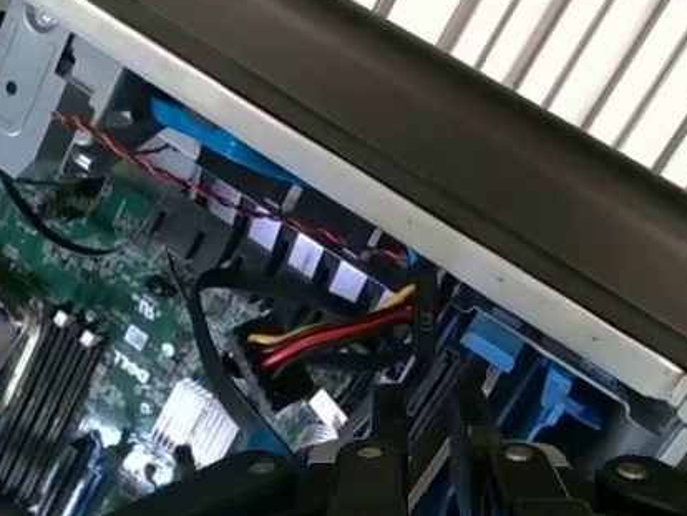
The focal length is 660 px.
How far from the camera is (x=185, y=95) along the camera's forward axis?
0.630ft

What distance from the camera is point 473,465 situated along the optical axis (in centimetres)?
11.9

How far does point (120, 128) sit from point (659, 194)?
0.567ft

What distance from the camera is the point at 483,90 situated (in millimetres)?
169

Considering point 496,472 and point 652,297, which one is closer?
point 496,472

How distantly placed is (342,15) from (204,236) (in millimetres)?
135

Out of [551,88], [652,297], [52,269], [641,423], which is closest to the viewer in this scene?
[652,297]

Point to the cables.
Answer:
(322, 339)

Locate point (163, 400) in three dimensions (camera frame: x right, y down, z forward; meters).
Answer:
(-0.106, 0.084, 0.398)

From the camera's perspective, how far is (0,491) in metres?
0.443

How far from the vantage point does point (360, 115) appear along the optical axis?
0.175 metres

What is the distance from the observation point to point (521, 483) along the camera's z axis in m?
0.101

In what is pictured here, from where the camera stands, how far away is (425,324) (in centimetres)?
17.8

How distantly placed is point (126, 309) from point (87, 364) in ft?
0.146

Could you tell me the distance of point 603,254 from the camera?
6.36 inches

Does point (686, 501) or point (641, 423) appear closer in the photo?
point (686, 501)

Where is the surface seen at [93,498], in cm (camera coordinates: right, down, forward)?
(-15.5, 15.0, 42.2)

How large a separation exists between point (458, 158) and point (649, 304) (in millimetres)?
60
